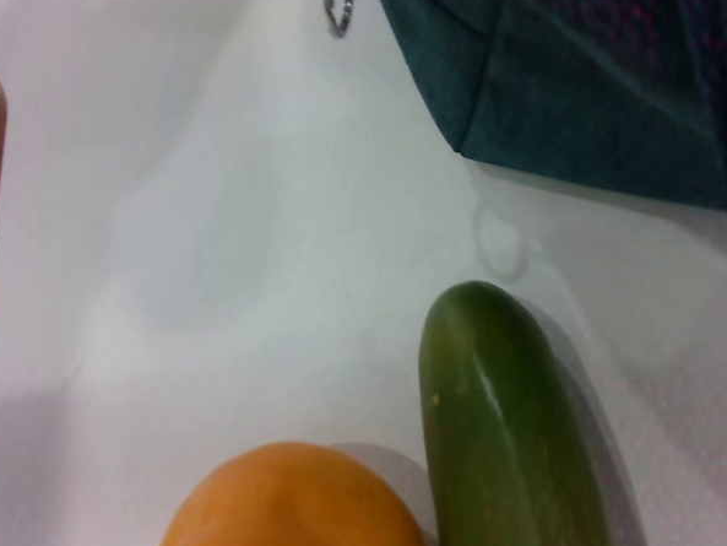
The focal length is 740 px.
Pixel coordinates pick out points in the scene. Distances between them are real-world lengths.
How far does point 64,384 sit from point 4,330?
38mm

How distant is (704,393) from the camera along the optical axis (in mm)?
215

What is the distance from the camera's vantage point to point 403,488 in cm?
23.2

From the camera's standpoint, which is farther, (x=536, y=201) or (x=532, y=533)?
(x=536, y=201)

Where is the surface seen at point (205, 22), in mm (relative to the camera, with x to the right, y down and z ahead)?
(-68, -108, 324)

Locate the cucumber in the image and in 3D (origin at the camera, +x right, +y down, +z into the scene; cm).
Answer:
(515,438), at (3.9, 4.2, 19.1)

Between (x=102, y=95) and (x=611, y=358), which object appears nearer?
(x=611, y=358)

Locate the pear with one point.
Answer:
(288, 514)

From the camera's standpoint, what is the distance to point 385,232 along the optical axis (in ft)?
0.86

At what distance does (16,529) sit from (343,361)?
13.7cm

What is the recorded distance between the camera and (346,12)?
301 mm

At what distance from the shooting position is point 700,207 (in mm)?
235

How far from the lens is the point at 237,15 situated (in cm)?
32.0

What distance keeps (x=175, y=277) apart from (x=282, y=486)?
0.368ft

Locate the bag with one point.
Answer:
(576,82)

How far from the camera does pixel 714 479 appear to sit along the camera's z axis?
0.21 metres

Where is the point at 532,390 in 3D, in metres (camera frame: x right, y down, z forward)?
(0.045, 0.031, 0.198)

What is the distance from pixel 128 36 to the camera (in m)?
0.33

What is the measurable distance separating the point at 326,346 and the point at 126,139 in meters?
0.13

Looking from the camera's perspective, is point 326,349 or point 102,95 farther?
point 102,95
